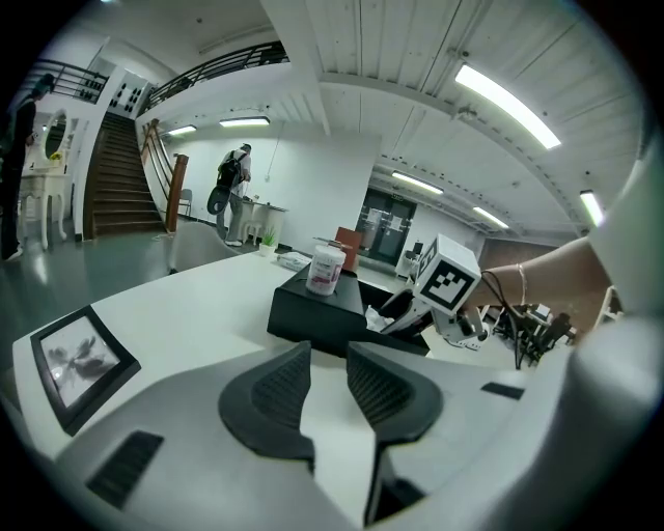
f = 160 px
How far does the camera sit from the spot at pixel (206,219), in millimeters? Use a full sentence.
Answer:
Seen from the camera, the spot at pixel (206,219) lies at a depth of 3055 mm.
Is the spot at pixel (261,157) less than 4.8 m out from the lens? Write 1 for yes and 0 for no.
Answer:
1
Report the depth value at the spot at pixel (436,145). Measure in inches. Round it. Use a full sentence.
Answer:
The estimated depth of the spot at pixel (436,145) from the camera is 80 in.
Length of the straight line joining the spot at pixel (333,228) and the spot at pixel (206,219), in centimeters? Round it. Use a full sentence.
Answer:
In the real scene, the spot at pixel (333,228) and the spot at pixel (206,219) are separated by 300 cm, point to point.
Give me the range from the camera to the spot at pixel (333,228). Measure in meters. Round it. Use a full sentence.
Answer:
In camera coordinates, the spot at pixel (333,228) has a depth of 2.97 m.
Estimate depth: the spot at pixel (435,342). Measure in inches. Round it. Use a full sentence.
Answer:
In camera coordinates, the spot at pixel (435,342) has a depth of 68 in.
